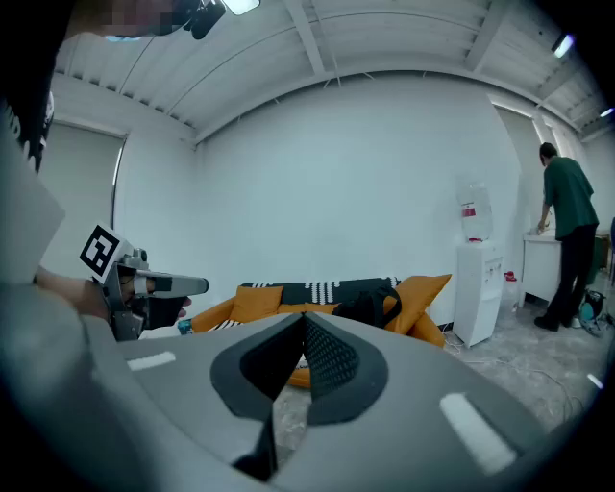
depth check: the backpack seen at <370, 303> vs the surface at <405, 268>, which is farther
surface at <405, 268>
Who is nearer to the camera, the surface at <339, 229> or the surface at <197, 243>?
surface at <339, 229>
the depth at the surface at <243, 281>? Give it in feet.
5.7
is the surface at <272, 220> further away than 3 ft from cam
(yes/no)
yes
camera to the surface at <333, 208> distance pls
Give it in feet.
4.6
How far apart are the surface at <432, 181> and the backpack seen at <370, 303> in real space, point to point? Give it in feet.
4.3
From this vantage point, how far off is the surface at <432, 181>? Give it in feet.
3.6
